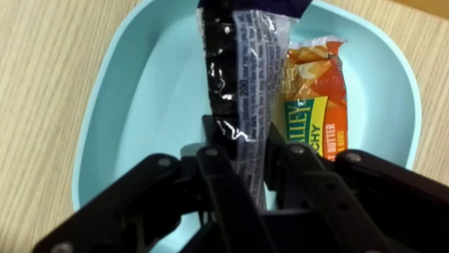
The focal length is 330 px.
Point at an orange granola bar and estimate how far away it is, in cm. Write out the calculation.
Position in the image: (314, 100)
Edges: (282, 100), (346, 97)
Apparent size = √((346 − 282)² + (100 − 97)²) = 64 px
Actual size ≈ 3.6 cm
Depth = focal length × actual size ÷ apparent size = 330 × 3.6 ÷ 64 = 18.6 cm
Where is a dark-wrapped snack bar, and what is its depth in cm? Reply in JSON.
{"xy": [251, 63], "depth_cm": 14.2}
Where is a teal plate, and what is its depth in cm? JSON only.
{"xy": [158, 86], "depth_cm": 21.9}
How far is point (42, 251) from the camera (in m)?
0.081
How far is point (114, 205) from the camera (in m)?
0.099
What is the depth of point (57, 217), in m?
0.224
